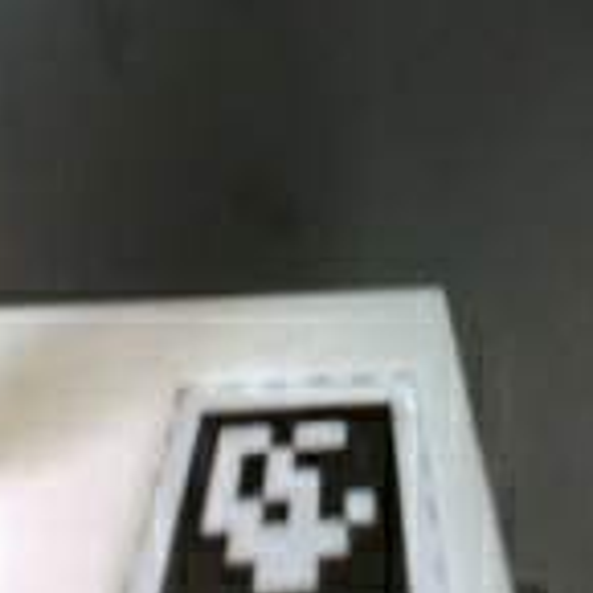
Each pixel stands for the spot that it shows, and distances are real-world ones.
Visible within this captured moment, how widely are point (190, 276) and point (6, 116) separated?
43mm

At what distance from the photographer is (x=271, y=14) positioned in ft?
0.45

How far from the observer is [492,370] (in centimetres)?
15.2

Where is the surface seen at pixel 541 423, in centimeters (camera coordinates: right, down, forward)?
(6.0, 1.8, 15.4)

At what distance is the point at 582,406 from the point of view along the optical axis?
6.01 inches

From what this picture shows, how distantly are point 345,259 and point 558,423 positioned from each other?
0.06m

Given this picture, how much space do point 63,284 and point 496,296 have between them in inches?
3.95

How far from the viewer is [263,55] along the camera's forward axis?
0.14m

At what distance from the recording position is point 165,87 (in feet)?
0.47

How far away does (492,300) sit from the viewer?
0.15m

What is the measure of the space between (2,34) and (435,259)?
98 mm

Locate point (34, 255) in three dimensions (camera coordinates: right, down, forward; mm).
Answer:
(-59, -5, 153)

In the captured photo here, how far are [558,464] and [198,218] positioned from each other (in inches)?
3.69

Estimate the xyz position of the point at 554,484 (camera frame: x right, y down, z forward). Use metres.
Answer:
(0.065, 0.027, 0.157)

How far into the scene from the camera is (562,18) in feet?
0.44

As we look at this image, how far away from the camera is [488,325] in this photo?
15.0 cm

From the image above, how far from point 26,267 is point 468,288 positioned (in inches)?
3.99

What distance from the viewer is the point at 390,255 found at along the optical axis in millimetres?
148
